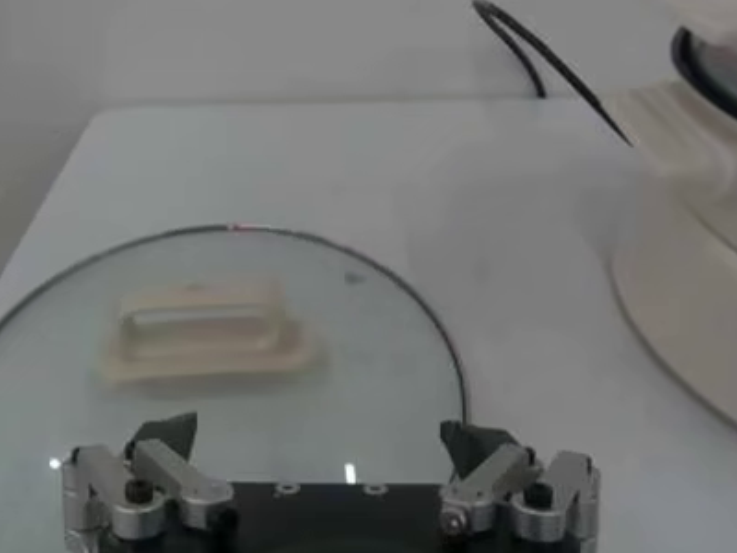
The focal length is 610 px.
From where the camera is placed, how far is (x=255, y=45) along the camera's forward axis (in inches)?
22.20

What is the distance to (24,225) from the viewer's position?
62.5 centimetres

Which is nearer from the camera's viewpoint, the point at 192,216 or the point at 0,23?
the point at 192,216

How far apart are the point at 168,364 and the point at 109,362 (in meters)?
0.032

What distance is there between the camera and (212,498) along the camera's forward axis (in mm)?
139

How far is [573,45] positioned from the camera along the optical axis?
612 mm

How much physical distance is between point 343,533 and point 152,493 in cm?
4.8

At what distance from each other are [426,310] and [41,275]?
0.258 m

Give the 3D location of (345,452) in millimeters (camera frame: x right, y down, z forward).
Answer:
(-12, 86, 298)

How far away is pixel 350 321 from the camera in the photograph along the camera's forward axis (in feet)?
1.201

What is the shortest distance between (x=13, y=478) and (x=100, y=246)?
189mm

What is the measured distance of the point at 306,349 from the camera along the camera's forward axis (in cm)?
31.5

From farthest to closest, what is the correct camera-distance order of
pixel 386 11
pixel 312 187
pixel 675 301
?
pixel 386 11 > pixel 312 187 > pixel 675 301

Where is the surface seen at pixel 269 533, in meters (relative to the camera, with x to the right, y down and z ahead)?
(-0.023, 0.060, 0.139)

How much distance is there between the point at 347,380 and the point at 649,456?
153 millimetres

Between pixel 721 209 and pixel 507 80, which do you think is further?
pixel 507 80

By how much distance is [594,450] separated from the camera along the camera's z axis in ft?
1.046

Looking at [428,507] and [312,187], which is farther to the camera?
[312,187]

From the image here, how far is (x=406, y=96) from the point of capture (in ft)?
2.035

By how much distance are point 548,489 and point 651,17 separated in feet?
1.886

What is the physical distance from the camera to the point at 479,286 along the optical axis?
0.409 m

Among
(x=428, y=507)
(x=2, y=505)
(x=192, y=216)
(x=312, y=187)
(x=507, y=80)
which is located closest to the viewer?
(x=428, y=507)

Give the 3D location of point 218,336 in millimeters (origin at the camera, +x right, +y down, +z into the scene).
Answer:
(-76, 30, 300)
